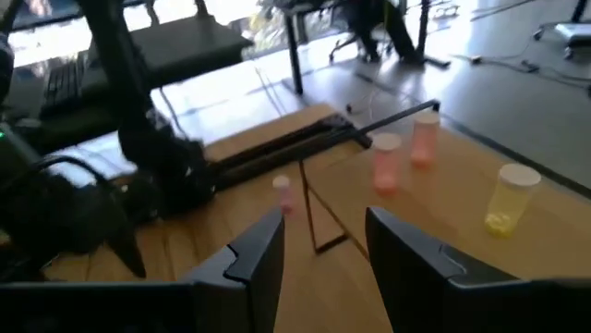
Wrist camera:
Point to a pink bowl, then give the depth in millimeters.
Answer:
Can't see any pink bowl.
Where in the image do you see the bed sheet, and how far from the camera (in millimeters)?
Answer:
Not visible.
